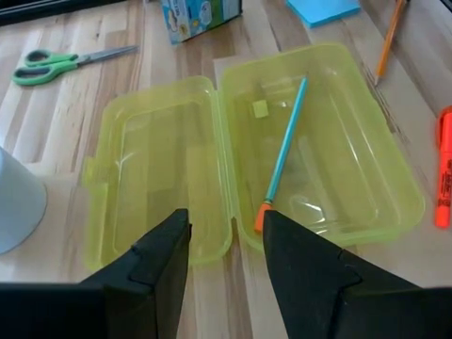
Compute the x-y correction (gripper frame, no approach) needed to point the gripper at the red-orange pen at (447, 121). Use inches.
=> right 9.0, up 0.1
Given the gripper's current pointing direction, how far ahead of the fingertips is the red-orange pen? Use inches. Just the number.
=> 7.9
